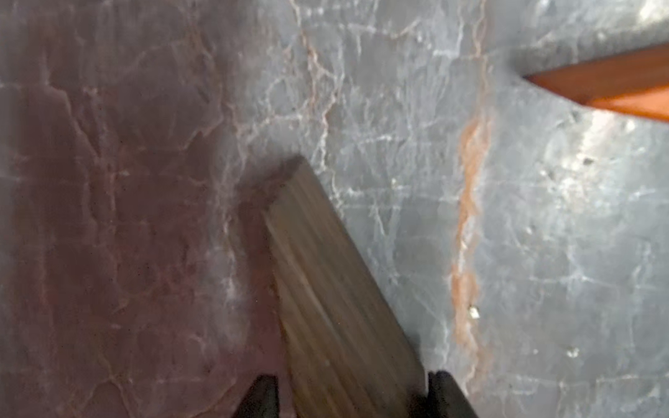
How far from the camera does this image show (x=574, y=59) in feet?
0.254

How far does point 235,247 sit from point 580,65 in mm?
84

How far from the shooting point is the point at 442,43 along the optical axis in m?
0.080

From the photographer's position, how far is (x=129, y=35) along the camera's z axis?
0.295ft

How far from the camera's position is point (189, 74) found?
0.299 feet

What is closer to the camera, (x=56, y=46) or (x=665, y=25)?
(x=665, y=25)

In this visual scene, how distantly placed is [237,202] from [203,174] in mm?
10

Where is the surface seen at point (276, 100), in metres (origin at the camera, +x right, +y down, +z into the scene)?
(-0.012, -0.022, 0.090)

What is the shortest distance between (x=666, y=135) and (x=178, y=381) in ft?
0.432

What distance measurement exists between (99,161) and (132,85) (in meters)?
0.021

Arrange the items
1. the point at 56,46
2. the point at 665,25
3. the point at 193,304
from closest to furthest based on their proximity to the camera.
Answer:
the point at 665,25, the point at 56,46, the point at 193,304

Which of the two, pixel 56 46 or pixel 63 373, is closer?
pixel 56 46

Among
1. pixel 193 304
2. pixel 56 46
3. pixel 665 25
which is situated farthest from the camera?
pixel 193 304

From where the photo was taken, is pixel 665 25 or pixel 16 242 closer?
pixel 665 25

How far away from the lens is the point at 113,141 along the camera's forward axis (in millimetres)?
100

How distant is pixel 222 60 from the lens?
3.49 inches

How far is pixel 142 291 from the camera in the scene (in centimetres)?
11.5

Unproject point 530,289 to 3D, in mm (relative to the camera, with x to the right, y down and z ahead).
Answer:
(45, 17, 97)

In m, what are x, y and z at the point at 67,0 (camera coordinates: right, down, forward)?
(-0.058, -0.043, 0.089)

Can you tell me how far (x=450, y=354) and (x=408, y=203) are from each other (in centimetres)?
3.9

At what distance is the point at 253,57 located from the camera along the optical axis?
0.287ft

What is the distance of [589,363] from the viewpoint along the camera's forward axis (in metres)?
0.102
